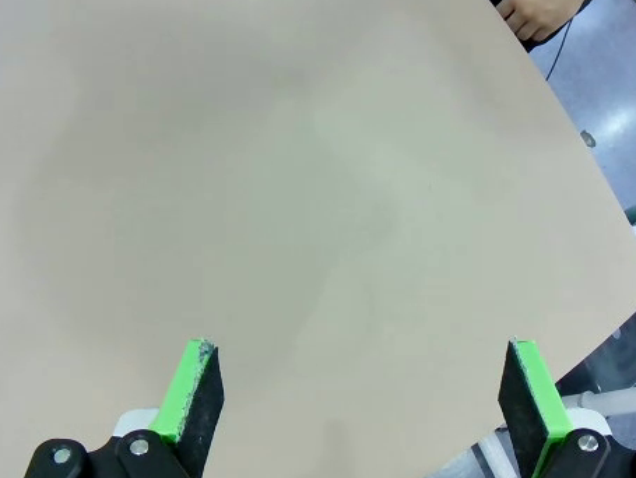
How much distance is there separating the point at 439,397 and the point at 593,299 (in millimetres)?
181

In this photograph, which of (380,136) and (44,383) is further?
(380,136)

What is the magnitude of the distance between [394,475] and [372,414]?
4.5cm

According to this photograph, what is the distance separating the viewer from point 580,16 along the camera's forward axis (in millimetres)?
2126

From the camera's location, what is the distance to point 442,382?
0.340m

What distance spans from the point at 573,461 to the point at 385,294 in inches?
10.68

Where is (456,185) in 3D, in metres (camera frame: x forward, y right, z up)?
(0.401, 0.113, 0.044)

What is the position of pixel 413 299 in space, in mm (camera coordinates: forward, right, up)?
(356, 68, -44)

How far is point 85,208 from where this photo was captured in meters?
0.317

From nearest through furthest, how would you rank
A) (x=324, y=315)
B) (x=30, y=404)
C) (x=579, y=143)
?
(x=30, y=404), (x=324, y=315), (x=579, y=143)

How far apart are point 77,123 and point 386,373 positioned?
28.2 cm

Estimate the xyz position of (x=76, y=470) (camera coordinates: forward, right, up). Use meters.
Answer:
(0.084, -0.048, -0.045)

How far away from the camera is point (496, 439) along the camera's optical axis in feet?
4.055

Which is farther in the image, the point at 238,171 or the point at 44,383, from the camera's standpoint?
the point at 238,171

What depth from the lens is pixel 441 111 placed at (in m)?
0.425

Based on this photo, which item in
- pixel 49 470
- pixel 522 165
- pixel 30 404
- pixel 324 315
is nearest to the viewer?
pixel 49 470

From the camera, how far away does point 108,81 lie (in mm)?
352

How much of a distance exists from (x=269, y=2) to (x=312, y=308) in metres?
0.274

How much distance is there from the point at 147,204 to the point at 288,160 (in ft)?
0.352

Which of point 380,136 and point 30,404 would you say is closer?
point 30,404

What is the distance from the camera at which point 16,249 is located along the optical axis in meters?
0.294

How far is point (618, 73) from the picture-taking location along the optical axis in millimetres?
2035

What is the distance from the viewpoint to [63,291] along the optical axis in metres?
0.295
